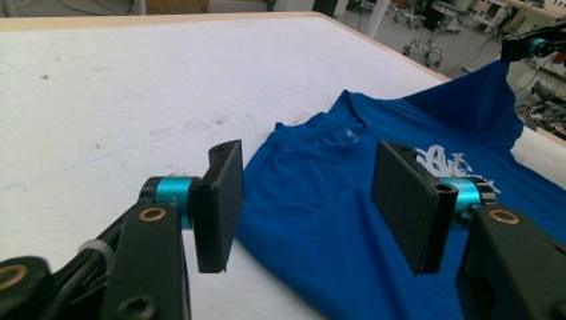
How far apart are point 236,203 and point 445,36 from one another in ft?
15.095

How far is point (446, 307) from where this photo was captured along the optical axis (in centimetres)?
17.8

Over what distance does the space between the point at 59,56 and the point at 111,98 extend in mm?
81

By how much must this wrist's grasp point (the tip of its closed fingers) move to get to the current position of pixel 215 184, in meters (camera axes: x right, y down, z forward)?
(-0.028, 0.005, -0.034)

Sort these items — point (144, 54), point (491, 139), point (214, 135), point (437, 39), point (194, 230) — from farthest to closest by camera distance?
point (437, 39) → point (491, 139) → point (144, 54) → point (214, 135) → point (194, 230)

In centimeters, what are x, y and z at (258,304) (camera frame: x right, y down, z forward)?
(-1.3, 7.6, 15.2)

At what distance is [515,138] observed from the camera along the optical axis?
1.163 ft

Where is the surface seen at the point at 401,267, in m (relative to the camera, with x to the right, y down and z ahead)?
(0.077, 0.070, 0.189)

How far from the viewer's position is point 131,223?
6.6cm

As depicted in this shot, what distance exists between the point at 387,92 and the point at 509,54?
0.464ft

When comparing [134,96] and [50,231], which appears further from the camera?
[134,96]

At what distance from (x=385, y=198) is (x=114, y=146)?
19.0 cm

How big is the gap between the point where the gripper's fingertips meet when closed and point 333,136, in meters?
0.175

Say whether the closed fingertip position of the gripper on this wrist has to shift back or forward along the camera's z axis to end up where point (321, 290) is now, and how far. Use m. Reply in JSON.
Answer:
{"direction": "forward", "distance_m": 0.046}

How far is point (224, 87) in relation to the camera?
0.304 metres

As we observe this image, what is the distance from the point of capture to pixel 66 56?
272 millimetres

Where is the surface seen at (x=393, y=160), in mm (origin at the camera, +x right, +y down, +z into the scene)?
(37, 0, 96)

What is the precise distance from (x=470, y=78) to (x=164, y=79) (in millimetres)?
335

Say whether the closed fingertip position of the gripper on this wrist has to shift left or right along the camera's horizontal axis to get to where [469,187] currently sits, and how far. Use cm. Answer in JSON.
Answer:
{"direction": "right", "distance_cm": 4.2}

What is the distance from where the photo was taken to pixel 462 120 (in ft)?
1.157

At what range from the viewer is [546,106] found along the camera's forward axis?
273.9cm

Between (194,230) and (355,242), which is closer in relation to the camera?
(194,230)

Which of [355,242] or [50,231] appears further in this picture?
[355,242]

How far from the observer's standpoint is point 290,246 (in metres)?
0.175

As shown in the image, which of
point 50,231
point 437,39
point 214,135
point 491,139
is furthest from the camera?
point 437,39

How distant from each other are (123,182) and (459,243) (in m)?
0.248

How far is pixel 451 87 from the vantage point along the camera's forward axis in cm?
34.3
